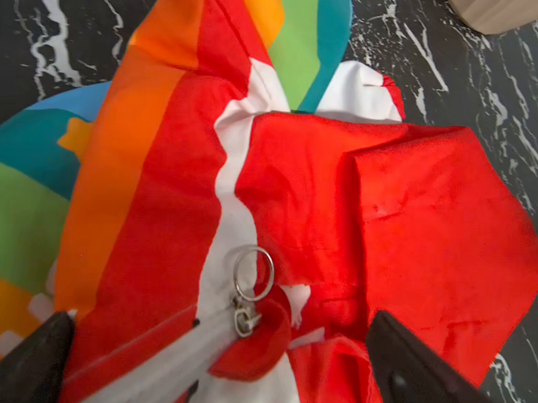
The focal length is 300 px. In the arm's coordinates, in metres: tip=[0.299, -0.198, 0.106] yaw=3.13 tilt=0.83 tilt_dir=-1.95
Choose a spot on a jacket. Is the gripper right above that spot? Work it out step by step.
Jacket: pixel (155, 155)
Going straight down, the gripper lands at: (207, 317)
Error right in the picture ≈ -0.021 m
Error up in the picture ≈ 0.059 m
Picture right, in the arm's axes = (cos(yaw), sin(yaw)) = (cos(3.13), sin(3.13)) = (-1.000, 0.012)
Picture up, in the arm's axes = (-sin(yaw), cos(yaw)) = (-0.012, -1.000)
Move = error right × picture right + error up × picture up = -0.021 × (-1.000, 0.012) + 0.059 × (-0.012, -1.000) = (0.020, -0.059) m
Target = tip + move = (0.299, -0.198) + (0.020, -0.059) = (0.319, -0.257) m
Length of the move = √(0.020² + (-0.059)²) = 0.062 m
Lined up (within 0.02 m)? 0.062 ≥ 0.02, so no
